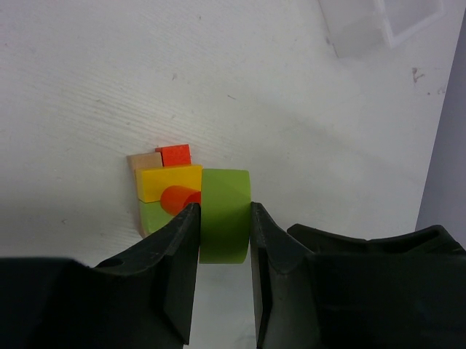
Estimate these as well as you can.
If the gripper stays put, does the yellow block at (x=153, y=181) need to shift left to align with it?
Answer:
Nope
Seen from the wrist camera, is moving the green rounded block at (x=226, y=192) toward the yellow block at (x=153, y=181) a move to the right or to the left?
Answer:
Left
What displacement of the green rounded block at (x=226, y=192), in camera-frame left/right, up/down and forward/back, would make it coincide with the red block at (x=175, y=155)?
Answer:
Left: 2 inches, up: 1 inch, forward: 4 inches
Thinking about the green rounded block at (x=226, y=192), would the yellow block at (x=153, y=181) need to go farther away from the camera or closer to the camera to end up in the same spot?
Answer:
Closer
